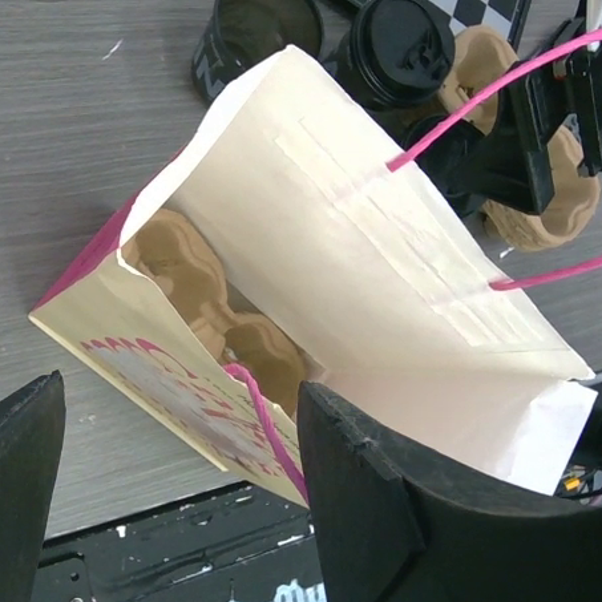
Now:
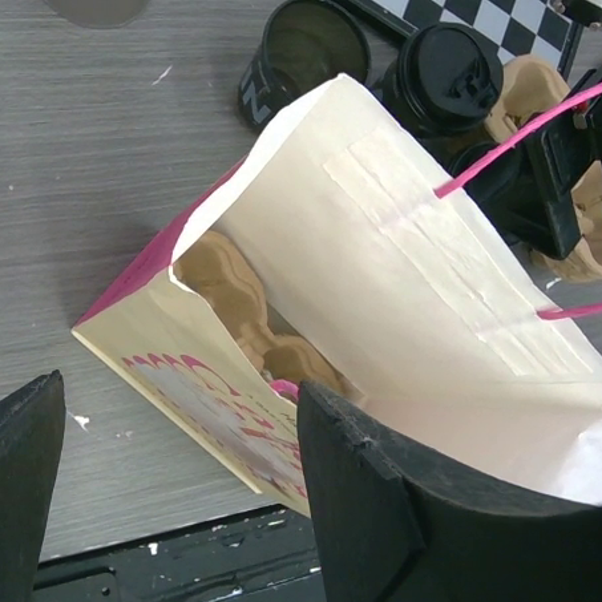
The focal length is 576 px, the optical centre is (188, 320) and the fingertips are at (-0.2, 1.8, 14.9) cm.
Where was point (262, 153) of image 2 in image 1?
[212, 129]
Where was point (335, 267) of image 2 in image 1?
[292, 244]
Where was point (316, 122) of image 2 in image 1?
[267, 96]
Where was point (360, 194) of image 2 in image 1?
[314, 169]
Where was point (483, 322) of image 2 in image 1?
[437, 294]
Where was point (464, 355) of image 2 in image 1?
[420, 328]
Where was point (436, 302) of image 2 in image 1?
[392, 276]
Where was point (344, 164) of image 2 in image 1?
[297, 138]
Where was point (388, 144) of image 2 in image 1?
[340, 117]
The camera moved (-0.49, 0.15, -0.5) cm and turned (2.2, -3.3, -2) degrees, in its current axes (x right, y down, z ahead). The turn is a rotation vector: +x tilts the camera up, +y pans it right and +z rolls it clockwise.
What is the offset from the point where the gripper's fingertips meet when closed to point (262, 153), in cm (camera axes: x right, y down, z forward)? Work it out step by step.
In image 1: (212, 129)
Lens distortion: small
Without the rotation = (212, 129) rotated by (-2.2, 3.3, 2) degrees = (251, 154)
Disparity in x = 251 - 262 = -11 px
Pixels from centre = 251 - 188 = 63 px
Depth = (focal length * move right - pixels from centre * move ahead) / disparity = (576 * (-0.49) - 63 * (-0.5)) / (-11) = (-282.24 - (-31.5)) / (-11) = -250.74 / (-11) = 22.8 cm
Right of the camera = (x - centre x) * depth / focal length = (262 - 188) * 22.8 / 576 = 2.9 cm
Down from the camera = (y - centre y) * depth / focal length = (153 - 320) * 22.8 / 576 = -6.6 cm
Offset = (right, down, depth) - fingertips = (2.9, -6.6, 22.8) - (-0.2, 1.8, 14.9) = (3.1, -8.4, 7.9) cm
Would closing now pinch that exact spot? no
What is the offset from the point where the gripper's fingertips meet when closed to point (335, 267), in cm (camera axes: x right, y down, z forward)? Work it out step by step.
In image 1: (292, 244)
Lens distortion: small
Without the rotation = (292, 244) rotated by (-2.2, 3.3, 2) degrees = (328, 270)
Disparity in x = 328 - 335 = -7 px, too small to triangulate
Estimated depth ≈ 33.5 cm
Right of the camera = (x - centre x) * depth / focal length = (335 - 188) * 33.5 / 576 = 8.5 cm
Down from the camera = (y - centre y) * depth / focal length = (267 - 320) * 33.5 / 576 = -3.1 cm
Offset = (right, down, depth) - fingertips = (8.5, -3.1, 33.5) - (-0.2, 1.8, 14.9) = (8.7, -4.9, 18.6) cm
Would closing now pinch that exact spot? no
